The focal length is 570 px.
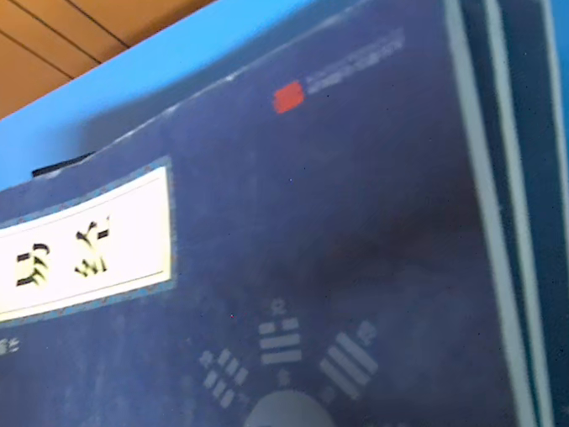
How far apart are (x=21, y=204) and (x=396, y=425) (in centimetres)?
13.8

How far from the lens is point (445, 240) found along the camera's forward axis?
111 mm

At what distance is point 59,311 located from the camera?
0.16 metres

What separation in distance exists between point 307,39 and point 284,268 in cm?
4.9

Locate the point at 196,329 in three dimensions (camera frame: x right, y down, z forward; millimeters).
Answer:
(-22, 27, 136)

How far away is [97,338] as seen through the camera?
0.15 metres

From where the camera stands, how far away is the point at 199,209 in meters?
0.14

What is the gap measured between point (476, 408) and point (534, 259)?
0.04m

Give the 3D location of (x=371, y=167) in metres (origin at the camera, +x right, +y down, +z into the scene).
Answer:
(0.016, -0.008, 0.121)

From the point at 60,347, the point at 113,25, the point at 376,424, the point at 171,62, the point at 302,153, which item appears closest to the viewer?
the point at 376,424

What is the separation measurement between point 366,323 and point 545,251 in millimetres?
38

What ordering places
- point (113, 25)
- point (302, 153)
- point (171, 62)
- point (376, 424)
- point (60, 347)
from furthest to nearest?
point (113, 25) → point (171, 62) → point (60, 347) → point (302, 153) → point (376, 424)

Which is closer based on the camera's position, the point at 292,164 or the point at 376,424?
the point at 376,424

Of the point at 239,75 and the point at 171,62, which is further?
the point at 171,62

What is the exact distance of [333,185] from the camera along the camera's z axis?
0.12 metres

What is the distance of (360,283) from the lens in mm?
118

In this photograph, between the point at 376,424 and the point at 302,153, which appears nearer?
the point at 376,424

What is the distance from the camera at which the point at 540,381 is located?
0.11 metres

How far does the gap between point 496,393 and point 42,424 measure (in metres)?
0.12

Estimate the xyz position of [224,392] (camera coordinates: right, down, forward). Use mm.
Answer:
(-14, 39, 128)

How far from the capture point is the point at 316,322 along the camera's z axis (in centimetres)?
12.1

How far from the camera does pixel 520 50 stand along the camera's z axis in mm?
137
